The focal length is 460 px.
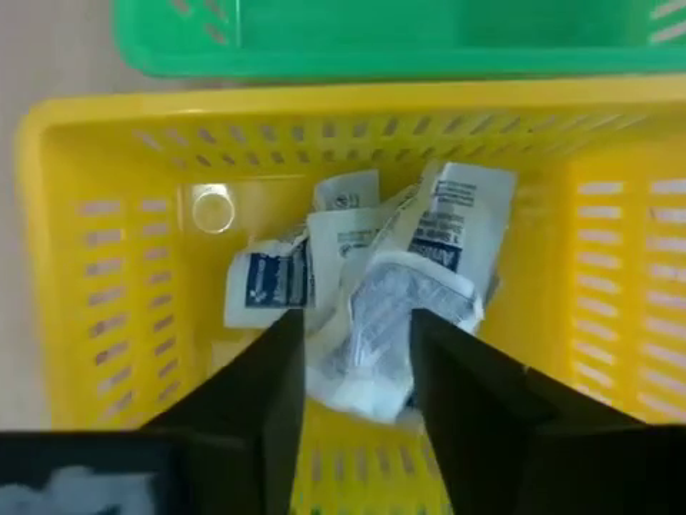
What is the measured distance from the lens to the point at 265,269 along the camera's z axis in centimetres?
14.2

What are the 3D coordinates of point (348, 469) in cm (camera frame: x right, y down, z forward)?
(0.2, 7.0, 15.4)

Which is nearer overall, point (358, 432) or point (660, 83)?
point (660, 83)

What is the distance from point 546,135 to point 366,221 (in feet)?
0.171

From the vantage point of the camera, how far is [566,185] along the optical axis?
0.491 feet

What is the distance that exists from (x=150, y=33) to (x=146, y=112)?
0.016 m

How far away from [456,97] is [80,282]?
91mm

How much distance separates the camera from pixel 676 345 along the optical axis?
0.119 m

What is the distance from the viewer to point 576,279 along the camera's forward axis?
0.151 metres

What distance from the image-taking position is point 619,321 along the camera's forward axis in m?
0.135

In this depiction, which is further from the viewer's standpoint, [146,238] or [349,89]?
[146,238]

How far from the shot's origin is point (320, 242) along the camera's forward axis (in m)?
0.138

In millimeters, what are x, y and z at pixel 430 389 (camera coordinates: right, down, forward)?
(17, 26, 92)

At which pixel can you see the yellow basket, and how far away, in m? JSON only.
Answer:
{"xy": [83, 286], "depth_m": 0.104}

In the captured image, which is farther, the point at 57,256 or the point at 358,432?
the point at 358,432

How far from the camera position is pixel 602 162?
0.136m

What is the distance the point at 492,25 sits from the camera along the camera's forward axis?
0.148m

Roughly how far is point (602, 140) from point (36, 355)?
0.195m
